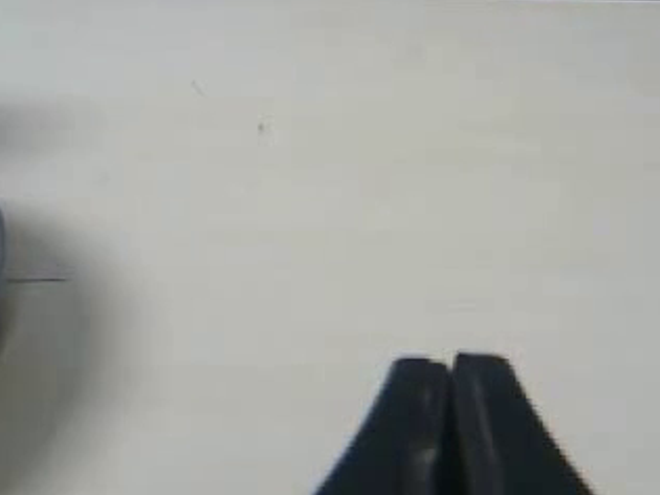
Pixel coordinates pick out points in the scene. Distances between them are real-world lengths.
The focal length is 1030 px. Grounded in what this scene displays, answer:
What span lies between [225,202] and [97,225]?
5.6 centimetres

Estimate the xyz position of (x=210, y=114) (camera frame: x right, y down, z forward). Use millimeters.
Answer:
(-62, -70, 549)

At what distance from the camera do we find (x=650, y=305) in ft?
1.370

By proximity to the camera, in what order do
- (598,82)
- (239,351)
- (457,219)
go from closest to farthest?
(239,351) < (457,219) < (598,82)

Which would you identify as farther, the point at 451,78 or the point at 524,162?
the point at 451,78

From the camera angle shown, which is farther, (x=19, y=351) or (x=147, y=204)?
(x=147, y=204)

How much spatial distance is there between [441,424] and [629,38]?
56.0 cm

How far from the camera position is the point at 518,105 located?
0.550 m

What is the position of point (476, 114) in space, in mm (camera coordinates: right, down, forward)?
(78, -71, 543)

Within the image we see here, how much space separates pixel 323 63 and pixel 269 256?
7.05 inches

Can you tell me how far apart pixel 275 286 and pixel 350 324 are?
0.040 m

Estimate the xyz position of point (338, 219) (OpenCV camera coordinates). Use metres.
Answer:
(0.004, -0.013, 0.472)

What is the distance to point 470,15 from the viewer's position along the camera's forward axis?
2.097ft

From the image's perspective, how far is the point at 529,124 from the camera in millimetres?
534

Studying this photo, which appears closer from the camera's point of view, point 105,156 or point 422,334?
point 422,334

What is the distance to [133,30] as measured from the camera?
24.81 inches

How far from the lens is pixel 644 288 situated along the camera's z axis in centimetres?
42.6

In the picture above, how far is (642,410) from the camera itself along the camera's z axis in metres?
0.373

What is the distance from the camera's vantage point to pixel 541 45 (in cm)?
60.6

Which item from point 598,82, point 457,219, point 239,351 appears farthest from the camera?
point 598,82

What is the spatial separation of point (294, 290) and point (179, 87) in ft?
0.614

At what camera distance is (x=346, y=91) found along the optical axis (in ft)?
1.858

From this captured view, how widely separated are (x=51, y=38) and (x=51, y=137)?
0.113 meters
